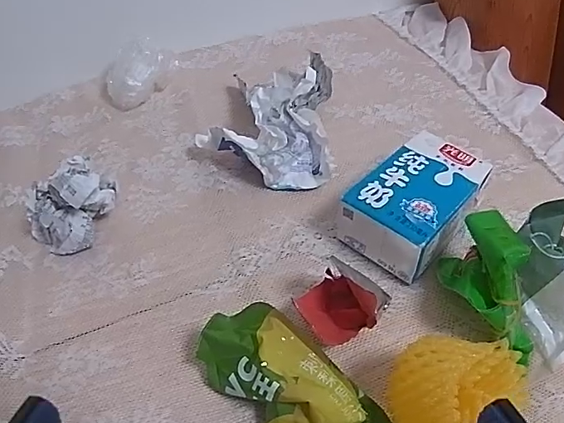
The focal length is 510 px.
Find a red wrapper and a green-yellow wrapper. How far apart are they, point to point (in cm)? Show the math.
Red wrapper: pixel (341, 304), depth ~ 29.9 cm
Green-yellow wrapper: pixel (302, 395), depth ~ 25.3 cm
Offset in the image plane ~ 5.0 cm
Depth offset = 29.9 - 25.3 = 4.6 cm
Straight-line distance = sqrt(offset in the image plane**2 + depth offset**2) = sqrt(5.0**2 + 4.6**2) = 6.8 cm
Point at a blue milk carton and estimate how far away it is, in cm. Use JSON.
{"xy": [413, 202], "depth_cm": 31.5}
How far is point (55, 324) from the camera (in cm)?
31.4
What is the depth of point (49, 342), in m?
0.306
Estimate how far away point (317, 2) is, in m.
0.530
